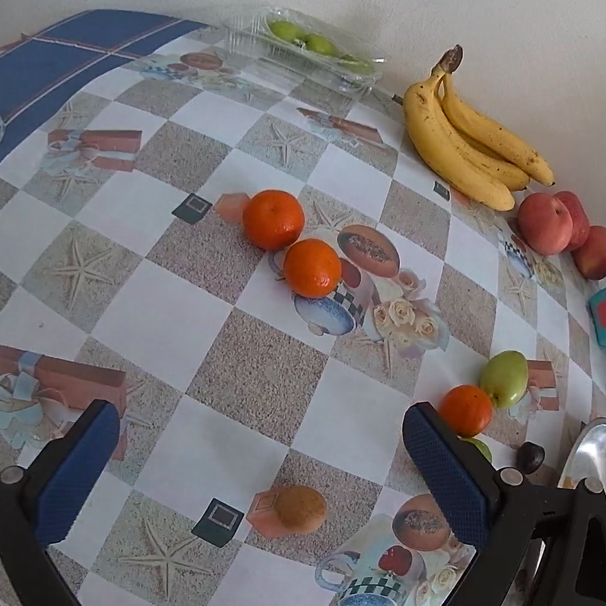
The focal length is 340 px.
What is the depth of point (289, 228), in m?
0.20
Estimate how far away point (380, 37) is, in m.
0.32
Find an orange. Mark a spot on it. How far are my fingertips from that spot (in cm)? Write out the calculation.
Where the fingertips would meet: at (257, 391), depth: about 13.1 cm
Orange: at (272, 215), depth: about 20.2 cm
Ahead = object depth - fingertip depth = 20.2 - 13.1 = 7.1 cm
Right of the fingertips: about 0.9 cm
Down from the fingertips: about -8.7 cm
Distance = sqrt(ahead^2 + right^2 + down^2) = sqrt(7.1^2 + 0.9^2 + (-8.7)^2) = 11.3 cm
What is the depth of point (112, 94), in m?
0.26
